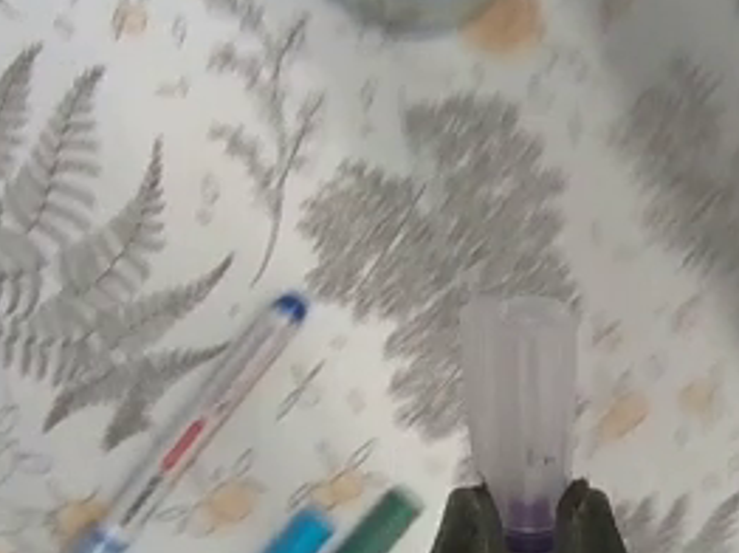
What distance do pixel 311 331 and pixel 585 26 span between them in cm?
13.8

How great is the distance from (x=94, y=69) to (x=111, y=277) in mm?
66

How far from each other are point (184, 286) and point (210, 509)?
0.071 metres

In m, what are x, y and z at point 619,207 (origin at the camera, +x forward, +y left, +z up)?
(0.370, -0.084, 0.023)

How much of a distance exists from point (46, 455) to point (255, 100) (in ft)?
0.424

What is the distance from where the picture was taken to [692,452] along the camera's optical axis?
36.1 centimetres

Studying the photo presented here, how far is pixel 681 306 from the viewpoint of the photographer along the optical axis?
0.366 meters

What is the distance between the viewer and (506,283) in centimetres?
36.6

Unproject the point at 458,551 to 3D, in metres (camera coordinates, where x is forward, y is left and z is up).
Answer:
(0.115, -0.009, -0.029)

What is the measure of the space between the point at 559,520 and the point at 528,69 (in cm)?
27.0

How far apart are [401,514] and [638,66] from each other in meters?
0.171

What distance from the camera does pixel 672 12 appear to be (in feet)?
1.243

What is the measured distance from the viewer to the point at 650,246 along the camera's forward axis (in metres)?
0.369

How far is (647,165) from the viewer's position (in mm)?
372

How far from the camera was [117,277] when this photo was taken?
36.5 cm

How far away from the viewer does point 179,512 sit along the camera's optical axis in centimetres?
35.6

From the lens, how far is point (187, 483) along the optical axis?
35.7 cm

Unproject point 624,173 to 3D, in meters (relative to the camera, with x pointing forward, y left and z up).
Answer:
(0.372, -0.087, 0.035)
